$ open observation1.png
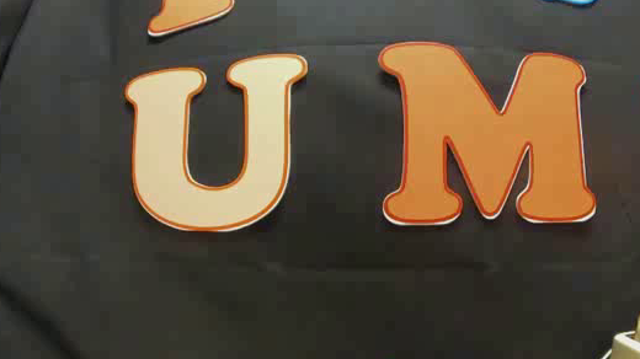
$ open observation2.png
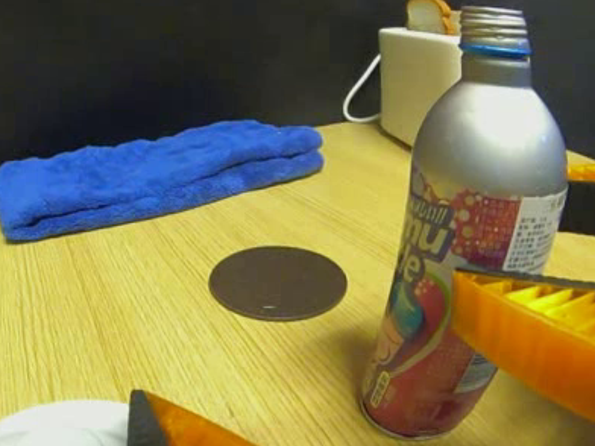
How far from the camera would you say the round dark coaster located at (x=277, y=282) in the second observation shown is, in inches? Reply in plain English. Somewhere near 13.6 inches.
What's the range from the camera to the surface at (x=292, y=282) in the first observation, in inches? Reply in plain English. Roughly 23.1 inches from the viewpoint.
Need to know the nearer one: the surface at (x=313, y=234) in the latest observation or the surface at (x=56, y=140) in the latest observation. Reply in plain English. The surface at (x=313, y=234) in the latest observation is the nearer one.
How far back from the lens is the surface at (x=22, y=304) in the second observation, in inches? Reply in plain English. Approximately 11.9 inches.
